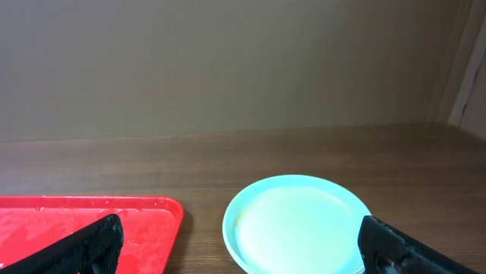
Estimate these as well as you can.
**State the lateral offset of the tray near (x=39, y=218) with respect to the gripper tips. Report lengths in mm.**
304 millimeters to the left

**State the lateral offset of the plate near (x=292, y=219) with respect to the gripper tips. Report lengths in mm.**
69 millimeters to the right

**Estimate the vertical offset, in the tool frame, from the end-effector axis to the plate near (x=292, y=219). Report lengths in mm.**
170 millimeters down

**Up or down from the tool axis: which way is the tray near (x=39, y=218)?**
down

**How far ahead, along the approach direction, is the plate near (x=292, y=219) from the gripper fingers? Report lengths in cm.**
18.5 centimeters

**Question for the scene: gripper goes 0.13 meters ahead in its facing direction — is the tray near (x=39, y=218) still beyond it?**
yes

